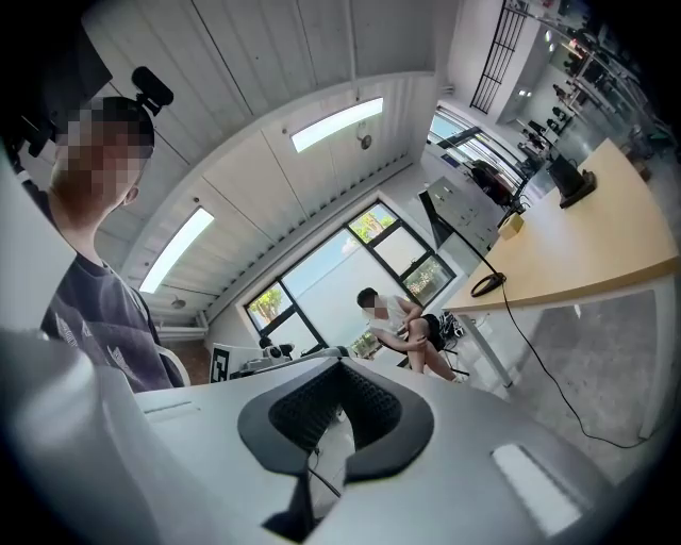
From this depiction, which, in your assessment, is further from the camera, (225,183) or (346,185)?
(346,185)

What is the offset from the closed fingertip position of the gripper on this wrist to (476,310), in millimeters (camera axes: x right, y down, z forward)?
(592, 92, 465)

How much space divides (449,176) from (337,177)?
2505 millimetres

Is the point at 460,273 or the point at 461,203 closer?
the point at 461,203

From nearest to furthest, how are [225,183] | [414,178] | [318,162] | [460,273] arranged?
[225,183] < [318,162] < [460,273] < [414,178]

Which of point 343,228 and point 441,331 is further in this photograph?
point 343,228

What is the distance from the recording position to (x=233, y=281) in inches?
100.68

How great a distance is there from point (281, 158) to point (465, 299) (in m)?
2.100

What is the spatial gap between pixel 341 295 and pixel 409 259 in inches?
55.78

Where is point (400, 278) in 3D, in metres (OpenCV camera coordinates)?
(1.060, 0.029, 2.775)

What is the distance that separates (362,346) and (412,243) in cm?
208.1

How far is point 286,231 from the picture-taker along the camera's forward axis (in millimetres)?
2594

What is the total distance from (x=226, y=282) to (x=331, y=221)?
212.9cm

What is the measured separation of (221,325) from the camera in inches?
98.73

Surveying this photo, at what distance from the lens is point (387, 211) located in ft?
10.061

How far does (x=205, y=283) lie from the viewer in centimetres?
208.6

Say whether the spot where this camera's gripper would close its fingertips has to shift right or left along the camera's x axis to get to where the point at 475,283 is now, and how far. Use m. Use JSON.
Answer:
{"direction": "right", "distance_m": 0.741}

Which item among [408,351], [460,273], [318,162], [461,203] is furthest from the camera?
[460,273]

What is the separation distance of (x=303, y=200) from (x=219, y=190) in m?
1.221

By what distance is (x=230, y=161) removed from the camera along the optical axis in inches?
45.71

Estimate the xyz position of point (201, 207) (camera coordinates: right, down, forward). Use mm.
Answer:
(-1205, -603, 1069)

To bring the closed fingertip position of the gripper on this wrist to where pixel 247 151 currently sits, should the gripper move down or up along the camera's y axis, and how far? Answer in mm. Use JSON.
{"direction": "up", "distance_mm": 1267}

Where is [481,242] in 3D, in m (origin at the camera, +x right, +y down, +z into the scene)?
(2.131, -0.527, 1.965)

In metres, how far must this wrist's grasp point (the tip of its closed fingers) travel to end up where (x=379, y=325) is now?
1.423

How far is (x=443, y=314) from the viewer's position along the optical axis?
2.127 metres

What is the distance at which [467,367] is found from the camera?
1.146 meters

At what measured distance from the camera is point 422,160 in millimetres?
2933
